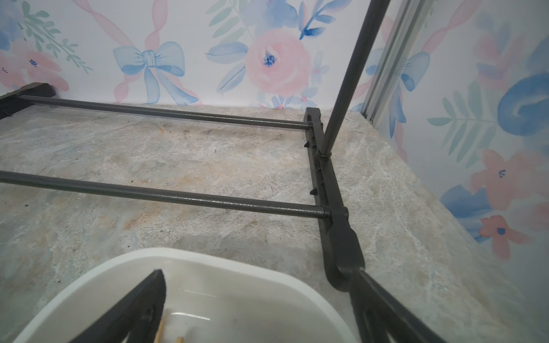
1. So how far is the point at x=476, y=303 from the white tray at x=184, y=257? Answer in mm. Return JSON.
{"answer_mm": 252}
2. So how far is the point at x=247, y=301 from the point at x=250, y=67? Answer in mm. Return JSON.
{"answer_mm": 417}
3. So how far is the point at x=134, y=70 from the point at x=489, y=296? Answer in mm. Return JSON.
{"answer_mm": 625}
